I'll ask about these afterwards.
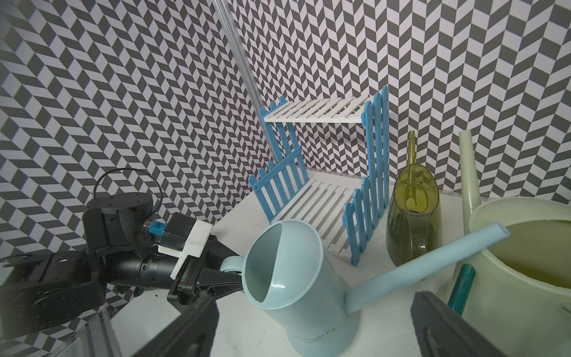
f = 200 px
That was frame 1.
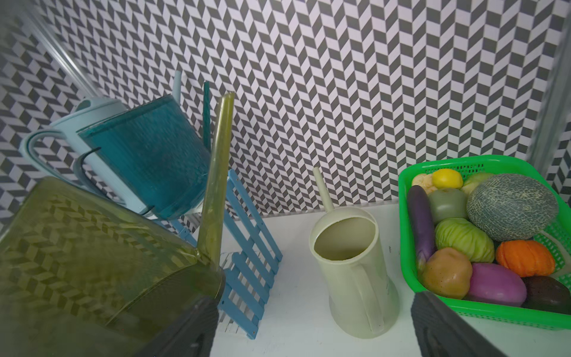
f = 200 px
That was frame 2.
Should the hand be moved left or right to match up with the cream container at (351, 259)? Right
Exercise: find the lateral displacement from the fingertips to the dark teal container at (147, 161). Left 274 millimetres
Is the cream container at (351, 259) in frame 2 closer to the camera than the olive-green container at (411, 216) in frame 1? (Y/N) Y
